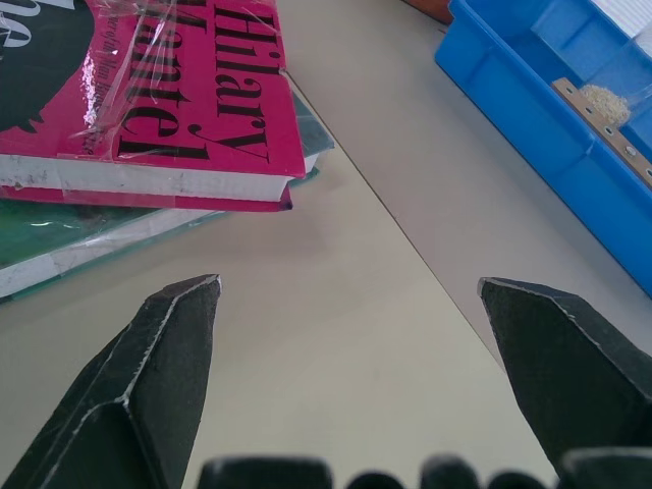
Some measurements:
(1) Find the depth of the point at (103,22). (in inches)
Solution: 7.8 inches
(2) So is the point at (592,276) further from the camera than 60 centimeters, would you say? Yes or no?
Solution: no
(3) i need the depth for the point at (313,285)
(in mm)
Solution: 238 millimeters
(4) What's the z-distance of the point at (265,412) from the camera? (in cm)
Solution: 19.3 centimeters
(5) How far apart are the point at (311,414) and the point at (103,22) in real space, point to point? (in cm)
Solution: 22.1 centimeters
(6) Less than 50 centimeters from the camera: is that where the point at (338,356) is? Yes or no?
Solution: yes
